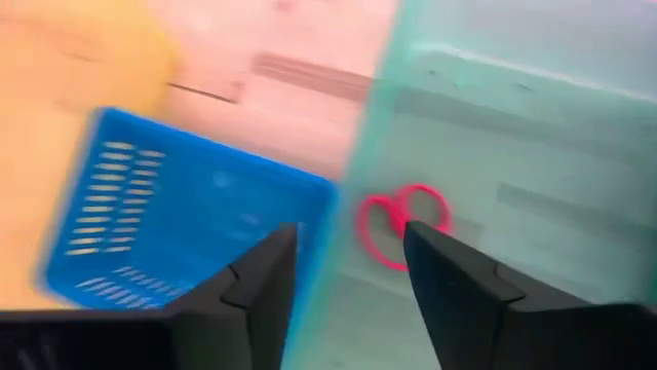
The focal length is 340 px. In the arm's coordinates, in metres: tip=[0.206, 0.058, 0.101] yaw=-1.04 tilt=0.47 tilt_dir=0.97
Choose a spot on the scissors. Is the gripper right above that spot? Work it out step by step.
Scissors: pixel (395, 204)
Spot straight below the gripper: (378, 220)
Error right in the picture ≈ 0.011 m
Error up in the picture ≈ 0.011 m
Picture right, in the arm's axes = (cos(yaw), sin(yaw)) = (cos(-1.04), sin(-1.04)) = (0.506, -0.862)
Picture up, in the arm's axes = (-sin(yaw), cos(yaw)) = (0.862, 0.506)
Move = error right × picture right + error up × picture up = 0.011 × (0.506, -0.862) + 0.011 × (0.862, 0.506) = (0.015, -0.004) m
Target = tip + move = (0.206, 0.058) + (0.015, -0.004) = (0.221, 0.054) m
Length of the move = √(0.015² + (-0.004)²) = 0.016 m
Lined up (within 0.02 m)? 0.016 < 0.02, so yes
